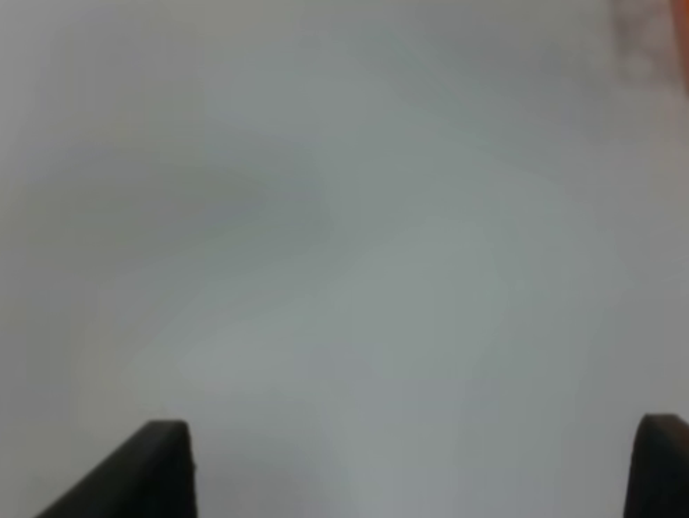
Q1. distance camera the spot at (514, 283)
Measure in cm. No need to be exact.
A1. 37 cm.

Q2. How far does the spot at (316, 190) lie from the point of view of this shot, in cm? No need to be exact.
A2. 40 cm.

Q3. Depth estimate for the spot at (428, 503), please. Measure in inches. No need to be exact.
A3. 13 in.

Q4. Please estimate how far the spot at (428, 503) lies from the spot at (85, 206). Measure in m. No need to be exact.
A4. 0.20 m.

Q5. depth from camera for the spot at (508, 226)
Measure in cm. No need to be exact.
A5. 39 cm.

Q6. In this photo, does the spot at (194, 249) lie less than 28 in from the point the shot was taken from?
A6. Yes.

